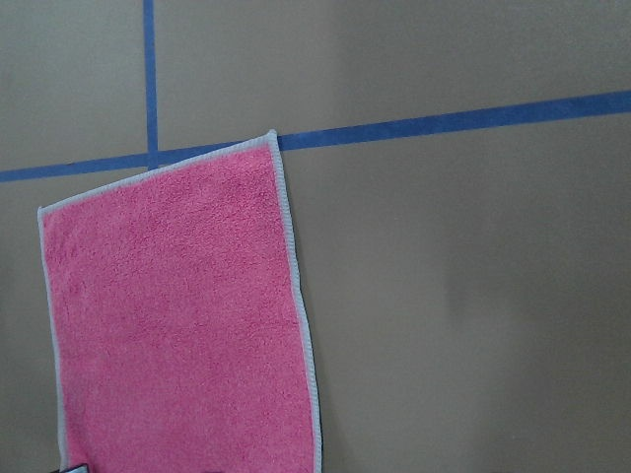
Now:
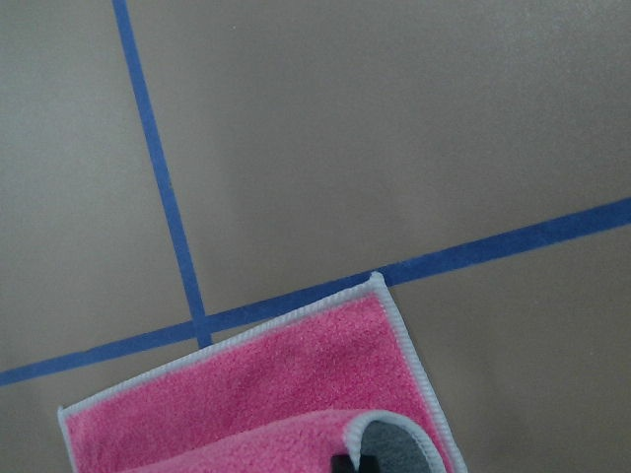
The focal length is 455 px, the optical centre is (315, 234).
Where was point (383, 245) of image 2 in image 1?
[281, 110]
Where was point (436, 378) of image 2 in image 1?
[294, 210]
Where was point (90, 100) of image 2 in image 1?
out of view
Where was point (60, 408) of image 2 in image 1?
[40, 207]
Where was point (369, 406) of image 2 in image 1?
[247, 224]
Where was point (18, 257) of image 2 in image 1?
[29, 86]
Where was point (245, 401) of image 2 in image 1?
[168, 212]
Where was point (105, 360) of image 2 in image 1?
[79, 173]
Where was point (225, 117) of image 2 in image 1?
out of view
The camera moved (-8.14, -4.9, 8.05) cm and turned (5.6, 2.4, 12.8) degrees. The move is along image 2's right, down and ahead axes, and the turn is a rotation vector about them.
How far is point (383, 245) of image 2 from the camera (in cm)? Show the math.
Match in image 1: (281, 110)
Lens distortion: small
With the camera's turn undone = (281, 110) rotated by (-5.6, -2.4, -12.8) degrees = (241, 168)
Shift in x = 241 - 383 = -142 px
Pixels from centre = 241 - 315 = -74 px
Depth = (focal length * move right - pixels from centre * move ahead) / shift = (455 * (-8.14) - (-74) * 8.05) / (-142) = (-3703.7 - (-595.7)) / (-142) = -3108 / (-142) = 21.9 cm
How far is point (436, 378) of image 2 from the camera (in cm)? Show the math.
Match in image 1: (294, 210)
Lens distortion: small
With the camera's turn undone = (294, 210) rotated by (-5.6, -2.4, -12.8) degrees = (275, 262)
Shift in x = 275 - 436 = -161 px
Pixels from centre = 275 - 315 = -40 px
Depth = (focal length * move right - pixels from centre * move ahead) / shift = (455 * (-8.14) - (-40) * 8.05) / (-161) = (-3703.7 - (-322)) / (-161) = -3381.7 / (-161) = 21.0 cm
